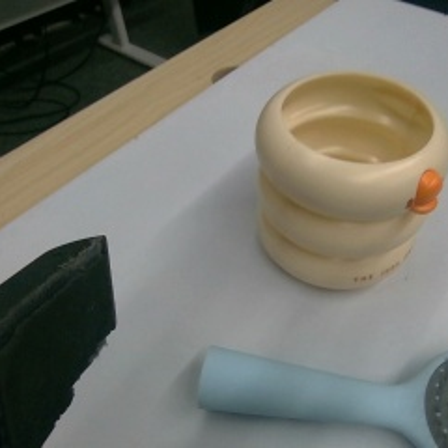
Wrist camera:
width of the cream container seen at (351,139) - 9.2 cm
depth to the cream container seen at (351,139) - 25.1 cm
